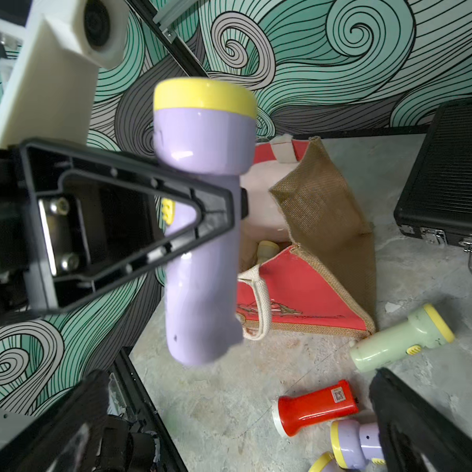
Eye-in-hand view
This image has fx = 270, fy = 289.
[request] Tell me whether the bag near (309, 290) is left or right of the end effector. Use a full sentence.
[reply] The bag near (309, 290) is positioned to the gripper's right.
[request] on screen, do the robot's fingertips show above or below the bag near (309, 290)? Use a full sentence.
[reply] The robot's fingertips appear below the bag near (309, 290) in the picture.
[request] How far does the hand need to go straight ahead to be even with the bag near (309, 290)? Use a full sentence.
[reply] Looking down the gripper's axis, the fingertips are behind the bag near (309, 290) by 201 mm.
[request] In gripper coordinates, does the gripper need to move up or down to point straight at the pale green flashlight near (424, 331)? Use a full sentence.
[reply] For pointing at the pale green flashlight near (424, 331), the required vertical shift in the end effector's frame is down.
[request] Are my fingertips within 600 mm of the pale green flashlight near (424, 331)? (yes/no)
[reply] Yes
